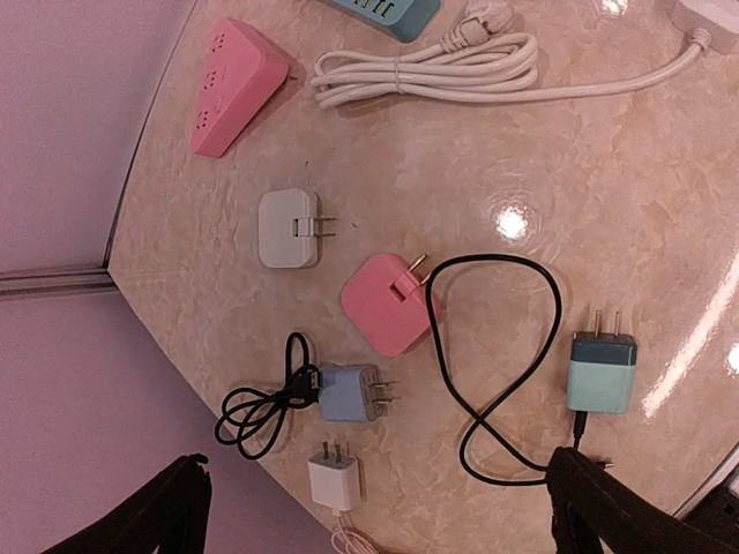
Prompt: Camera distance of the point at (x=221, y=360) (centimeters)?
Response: about 40.9 cm

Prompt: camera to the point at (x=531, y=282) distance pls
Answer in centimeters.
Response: about 25.1 cm

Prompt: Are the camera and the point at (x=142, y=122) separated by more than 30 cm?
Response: yes

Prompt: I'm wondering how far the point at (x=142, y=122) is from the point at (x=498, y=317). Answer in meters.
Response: about 0.542 m

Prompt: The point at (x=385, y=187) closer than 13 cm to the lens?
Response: no

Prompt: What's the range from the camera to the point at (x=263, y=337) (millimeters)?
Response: about 373 mm

